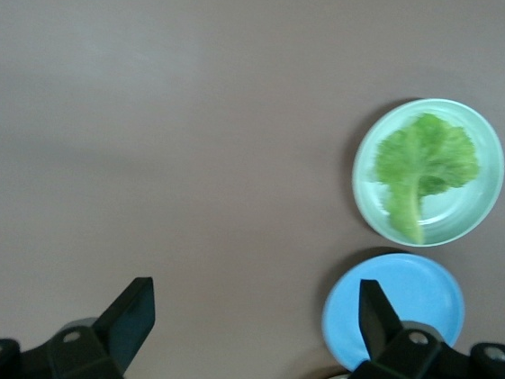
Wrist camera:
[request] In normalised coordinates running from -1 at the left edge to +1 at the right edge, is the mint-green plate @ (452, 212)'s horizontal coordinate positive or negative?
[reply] positive
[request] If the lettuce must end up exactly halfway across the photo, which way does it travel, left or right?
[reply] left
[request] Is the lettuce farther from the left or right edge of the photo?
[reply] left
